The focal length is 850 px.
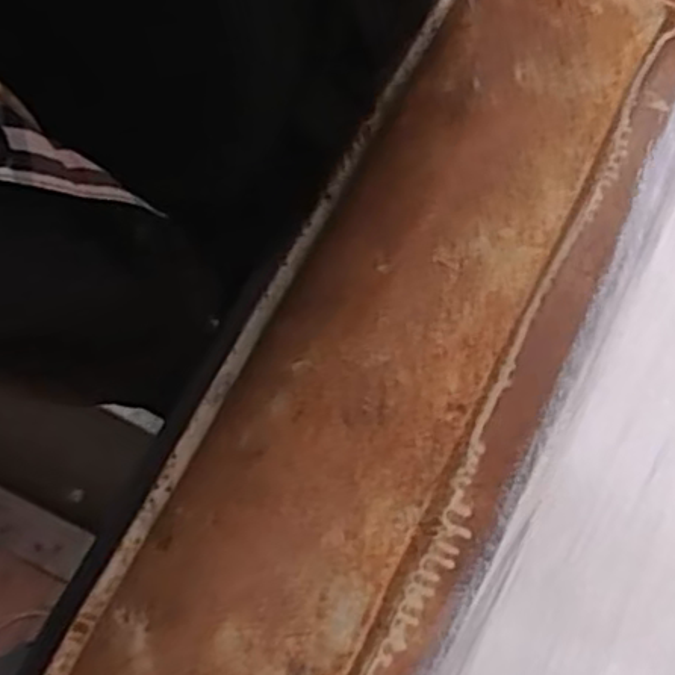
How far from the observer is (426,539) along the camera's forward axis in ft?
1.402

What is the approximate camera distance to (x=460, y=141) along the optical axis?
0.494 m

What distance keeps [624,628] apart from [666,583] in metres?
0.031

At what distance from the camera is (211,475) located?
1.598ft

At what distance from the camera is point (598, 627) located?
0.399 meters

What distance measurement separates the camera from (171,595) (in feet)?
1.524

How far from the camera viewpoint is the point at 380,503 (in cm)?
44.4

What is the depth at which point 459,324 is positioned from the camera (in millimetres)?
460

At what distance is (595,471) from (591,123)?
206mm

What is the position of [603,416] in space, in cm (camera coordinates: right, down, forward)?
(14.0, 4.2, 42.4)

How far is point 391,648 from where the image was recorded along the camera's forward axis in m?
0.416

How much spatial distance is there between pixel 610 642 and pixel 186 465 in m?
0.263

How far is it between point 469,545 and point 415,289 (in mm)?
142

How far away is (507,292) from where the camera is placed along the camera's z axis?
0.459 m

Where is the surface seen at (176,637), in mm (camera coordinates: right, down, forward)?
(-75, 150, 455)

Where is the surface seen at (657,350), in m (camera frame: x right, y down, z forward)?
(0.172, 0.007, 0.430)

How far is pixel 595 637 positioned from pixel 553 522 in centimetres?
5.7

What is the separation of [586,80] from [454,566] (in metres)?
0.293
